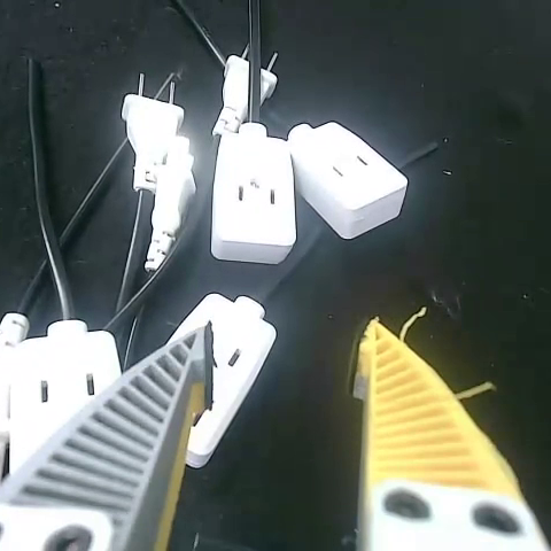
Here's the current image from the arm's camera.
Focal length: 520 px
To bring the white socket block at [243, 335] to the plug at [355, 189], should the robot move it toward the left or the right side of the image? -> right
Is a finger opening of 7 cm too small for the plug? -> no
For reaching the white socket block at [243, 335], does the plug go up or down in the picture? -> down
